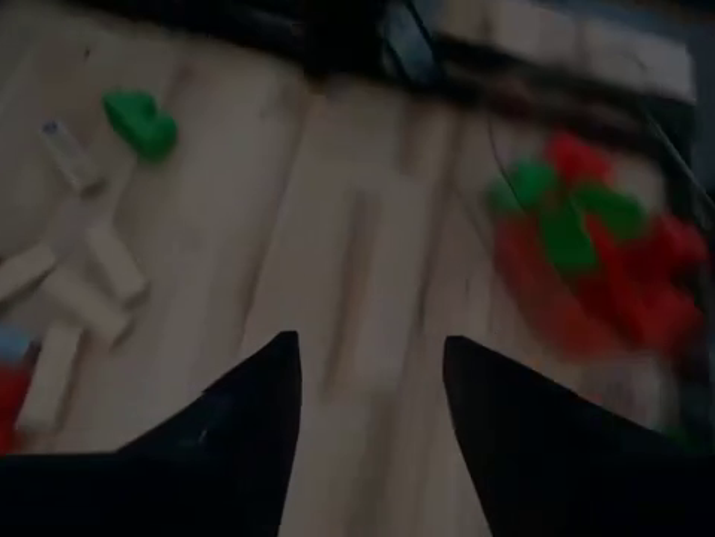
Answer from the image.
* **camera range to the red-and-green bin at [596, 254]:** 42.4cm.
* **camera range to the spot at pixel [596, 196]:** 46.0cm.
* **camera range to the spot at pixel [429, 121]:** 50.2cm.
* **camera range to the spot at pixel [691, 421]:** 42.7cm.
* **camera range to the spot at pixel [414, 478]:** 38.3cm.
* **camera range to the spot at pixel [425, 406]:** 40.4cm.
